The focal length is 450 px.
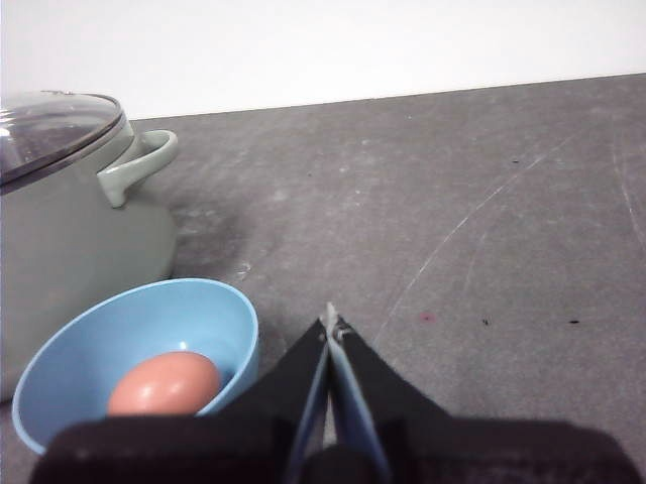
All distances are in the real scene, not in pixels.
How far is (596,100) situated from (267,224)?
0.47 m

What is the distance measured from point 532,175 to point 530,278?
0.542ft

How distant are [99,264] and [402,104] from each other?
537mm

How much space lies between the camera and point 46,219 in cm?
25.4

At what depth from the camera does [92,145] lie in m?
0.28

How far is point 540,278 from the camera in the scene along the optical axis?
0.32 meters

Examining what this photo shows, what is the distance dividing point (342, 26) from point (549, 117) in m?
0.33

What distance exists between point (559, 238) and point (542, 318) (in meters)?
0.10

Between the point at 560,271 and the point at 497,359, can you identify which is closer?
the point at 497,359

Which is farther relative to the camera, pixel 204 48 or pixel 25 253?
pixel 204 48

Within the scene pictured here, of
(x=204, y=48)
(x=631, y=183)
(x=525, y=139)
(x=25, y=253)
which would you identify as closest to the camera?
(x=25, y=253)

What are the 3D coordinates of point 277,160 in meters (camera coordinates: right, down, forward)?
(-0.069, -0.102, 0.578)

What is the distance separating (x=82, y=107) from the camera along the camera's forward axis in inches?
14.14

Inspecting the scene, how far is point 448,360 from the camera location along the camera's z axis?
10.79 inches

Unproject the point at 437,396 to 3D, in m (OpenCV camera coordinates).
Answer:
(0.059, 0.087, 0.254)

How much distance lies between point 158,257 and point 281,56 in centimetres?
51.2

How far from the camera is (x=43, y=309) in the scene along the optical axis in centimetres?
26.1

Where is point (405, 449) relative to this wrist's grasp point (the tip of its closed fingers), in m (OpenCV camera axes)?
(0.010, 0.001, -0.075)

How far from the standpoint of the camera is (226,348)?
281mm

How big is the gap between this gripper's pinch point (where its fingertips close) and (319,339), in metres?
0.02

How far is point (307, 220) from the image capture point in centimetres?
44.2

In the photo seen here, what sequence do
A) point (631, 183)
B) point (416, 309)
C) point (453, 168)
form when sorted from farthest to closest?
point (453, 168)
point (631, 183)
point (416, 309)

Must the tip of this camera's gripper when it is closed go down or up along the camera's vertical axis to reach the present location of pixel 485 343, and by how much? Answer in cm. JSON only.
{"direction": "down", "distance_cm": 3.7}

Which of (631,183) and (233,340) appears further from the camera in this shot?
(631,183)

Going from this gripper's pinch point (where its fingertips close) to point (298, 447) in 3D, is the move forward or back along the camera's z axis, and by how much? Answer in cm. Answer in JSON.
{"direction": "back", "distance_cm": 5.5}

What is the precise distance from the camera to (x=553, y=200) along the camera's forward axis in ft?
1.34

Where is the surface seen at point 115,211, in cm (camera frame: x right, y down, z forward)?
(-13.7, -1.9, 29.0)
